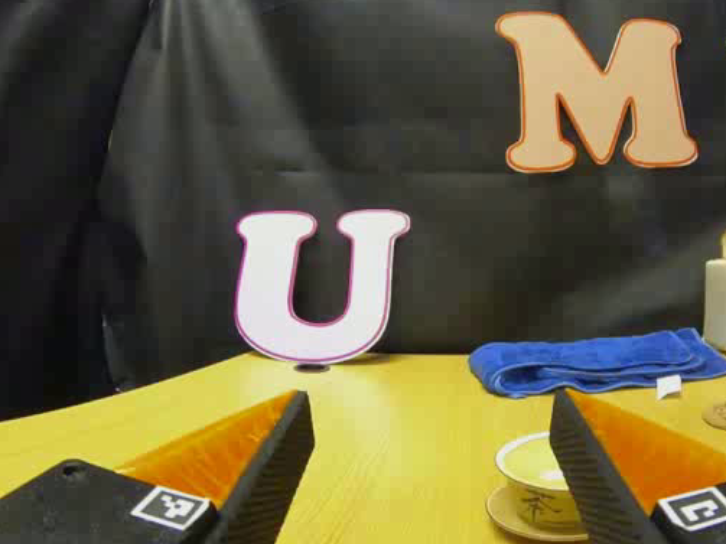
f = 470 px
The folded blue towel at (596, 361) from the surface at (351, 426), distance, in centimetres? 31.4cm
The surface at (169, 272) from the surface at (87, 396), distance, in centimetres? 32.5cm
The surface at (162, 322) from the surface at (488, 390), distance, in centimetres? 56.5cm
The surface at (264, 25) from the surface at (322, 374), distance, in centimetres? 70.7cm
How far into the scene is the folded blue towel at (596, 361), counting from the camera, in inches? 20.3in
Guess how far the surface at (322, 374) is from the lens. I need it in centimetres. 64.0cm
